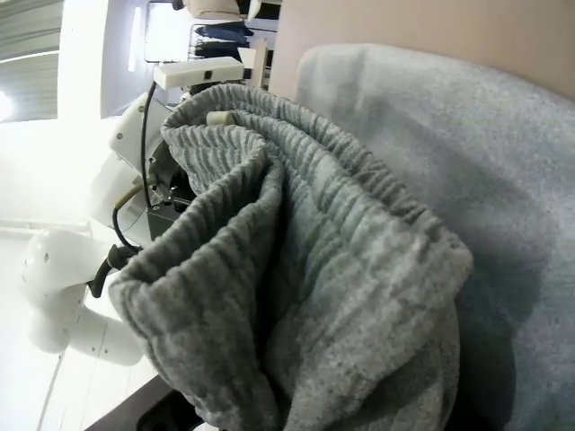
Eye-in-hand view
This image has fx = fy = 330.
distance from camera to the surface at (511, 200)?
About 0.09 metres.

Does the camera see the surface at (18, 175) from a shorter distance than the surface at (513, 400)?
no

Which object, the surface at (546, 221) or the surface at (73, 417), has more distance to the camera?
the surface at (73, 417)

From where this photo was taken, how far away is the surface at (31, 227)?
Looks like 3.41 metres.

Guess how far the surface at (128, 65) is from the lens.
I'd say 3.59 metres.

